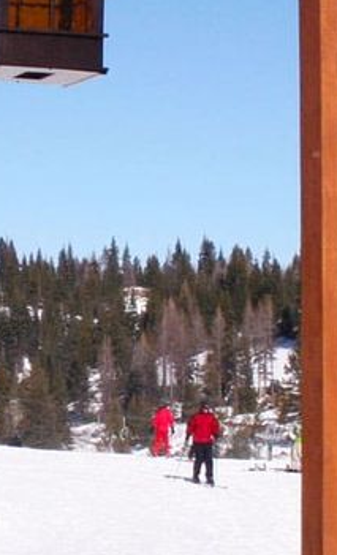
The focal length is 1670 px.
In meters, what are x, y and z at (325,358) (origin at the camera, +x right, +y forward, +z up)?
(0.66, 7.00, -0.34)

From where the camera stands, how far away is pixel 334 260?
7.04 m

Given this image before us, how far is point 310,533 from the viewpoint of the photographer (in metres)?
7.01

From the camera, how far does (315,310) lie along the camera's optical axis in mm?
7070

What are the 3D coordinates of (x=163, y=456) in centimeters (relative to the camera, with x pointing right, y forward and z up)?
(-11, 3832, -411)

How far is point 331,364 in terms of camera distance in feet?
23.0

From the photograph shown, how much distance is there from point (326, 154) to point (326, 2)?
673mm

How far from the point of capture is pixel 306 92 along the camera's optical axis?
724 cm

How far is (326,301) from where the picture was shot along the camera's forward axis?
23.1 ft

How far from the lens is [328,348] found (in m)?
7.01

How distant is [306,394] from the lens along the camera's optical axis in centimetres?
712

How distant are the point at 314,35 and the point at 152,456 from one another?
103ft

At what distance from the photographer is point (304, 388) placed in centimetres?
708

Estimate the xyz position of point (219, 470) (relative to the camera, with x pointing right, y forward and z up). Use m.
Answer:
(1.05, 34.58, -4.00)

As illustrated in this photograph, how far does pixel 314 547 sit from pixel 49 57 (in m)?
2.48
